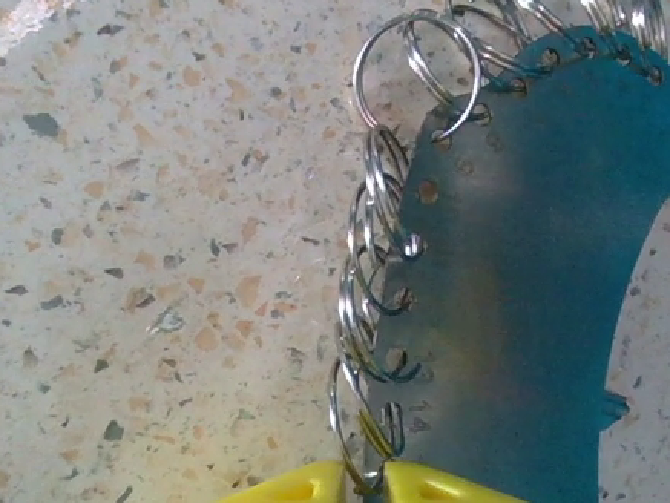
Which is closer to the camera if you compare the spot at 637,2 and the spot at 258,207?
The spot at 258,207 is closest.
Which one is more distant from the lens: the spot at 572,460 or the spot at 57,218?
That would be the spot at 572,460.
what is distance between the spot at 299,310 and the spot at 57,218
Roughly 4.1 centimetres in a straight line.
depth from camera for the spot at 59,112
Depth: 9.5 centimetres.
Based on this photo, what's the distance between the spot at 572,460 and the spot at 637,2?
It comes to 9.9 centimetres.
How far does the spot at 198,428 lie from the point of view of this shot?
Close to 9.7 centimetres.
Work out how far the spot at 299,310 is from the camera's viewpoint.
That's 10.4 centimetres.
